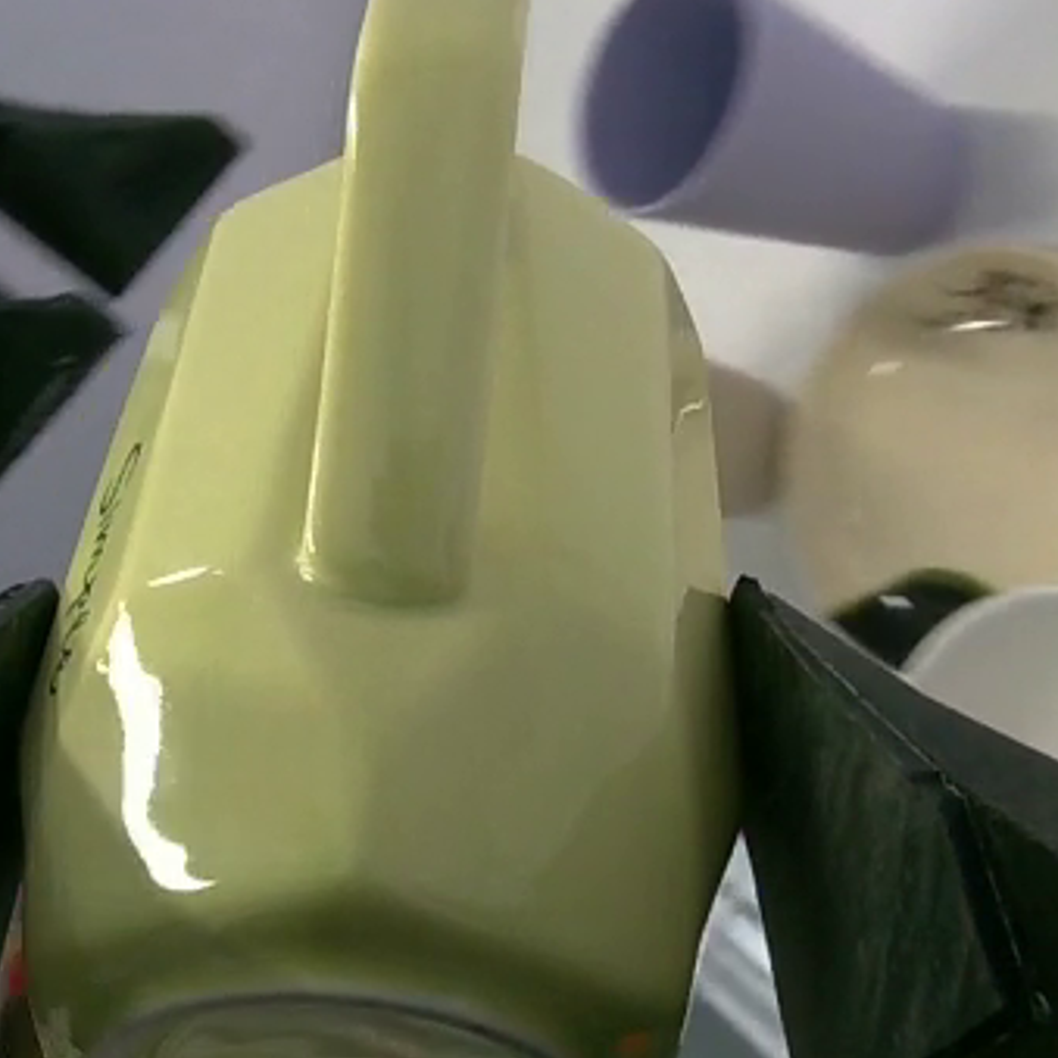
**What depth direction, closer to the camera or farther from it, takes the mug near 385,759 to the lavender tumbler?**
farther

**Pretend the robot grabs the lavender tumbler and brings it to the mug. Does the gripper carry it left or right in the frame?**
left

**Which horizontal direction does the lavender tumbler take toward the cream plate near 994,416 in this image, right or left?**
right

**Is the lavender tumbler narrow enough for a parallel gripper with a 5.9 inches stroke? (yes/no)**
yes

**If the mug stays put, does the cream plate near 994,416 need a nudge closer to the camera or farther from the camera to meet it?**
closer

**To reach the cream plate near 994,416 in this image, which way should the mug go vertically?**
up

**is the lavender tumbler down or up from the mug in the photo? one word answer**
up

